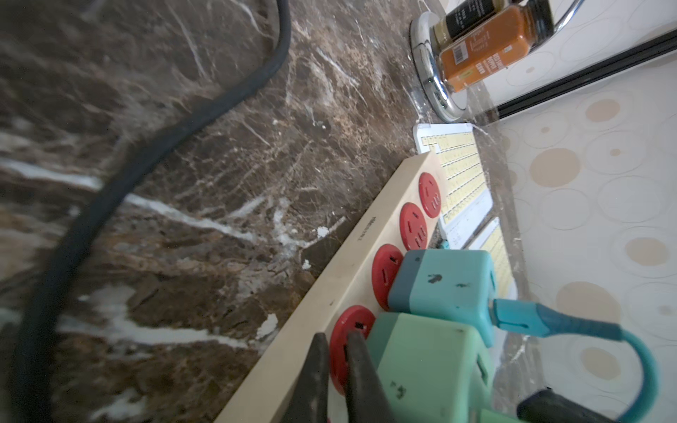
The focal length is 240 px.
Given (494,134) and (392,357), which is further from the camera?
(494,134)

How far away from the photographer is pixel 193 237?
0.328 feet

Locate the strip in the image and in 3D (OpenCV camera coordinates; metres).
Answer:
[329,293], at (-0.003, 0.039, 0.119)

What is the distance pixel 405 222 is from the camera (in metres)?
0.159

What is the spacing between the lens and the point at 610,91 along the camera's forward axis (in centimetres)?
60.5

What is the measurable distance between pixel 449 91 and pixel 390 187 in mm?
218

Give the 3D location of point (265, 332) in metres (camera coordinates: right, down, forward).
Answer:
(-0.034, 0.055, 0.114)

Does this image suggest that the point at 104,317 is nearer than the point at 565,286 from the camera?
Yes

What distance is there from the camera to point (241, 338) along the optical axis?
0.106 meters

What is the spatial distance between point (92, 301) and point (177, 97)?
0.264 ft

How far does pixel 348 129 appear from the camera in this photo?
18.7cm

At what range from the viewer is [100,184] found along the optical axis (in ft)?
0.272

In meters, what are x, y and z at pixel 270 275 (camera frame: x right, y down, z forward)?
(-0.033, 0.031, 0.121)

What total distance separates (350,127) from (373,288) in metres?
0.119

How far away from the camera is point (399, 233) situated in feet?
0.509

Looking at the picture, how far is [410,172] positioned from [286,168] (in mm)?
109

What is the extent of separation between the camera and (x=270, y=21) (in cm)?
15.0

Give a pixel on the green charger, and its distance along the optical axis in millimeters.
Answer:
(428, 366), 83 millimeters

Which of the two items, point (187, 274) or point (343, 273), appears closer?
point (187, 274)
